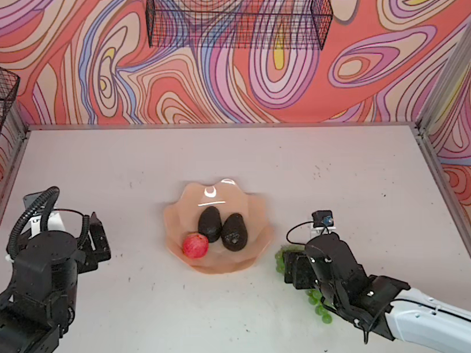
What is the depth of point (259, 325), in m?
0.871
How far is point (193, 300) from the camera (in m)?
0.899
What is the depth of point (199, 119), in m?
1.274
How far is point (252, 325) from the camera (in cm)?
86.9
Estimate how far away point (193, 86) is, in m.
1.185
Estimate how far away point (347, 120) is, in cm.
128.2
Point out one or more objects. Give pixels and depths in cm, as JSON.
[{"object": "red fake apple", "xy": [195, 245], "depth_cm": 91.7}, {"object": "pink plastic fruit bowl", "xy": [221, 226], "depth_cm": 97.5}]
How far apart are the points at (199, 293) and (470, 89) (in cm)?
85.3
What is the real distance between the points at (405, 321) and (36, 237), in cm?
49.6
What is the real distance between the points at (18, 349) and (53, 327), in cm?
4.6
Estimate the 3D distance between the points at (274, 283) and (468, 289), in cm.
42.6
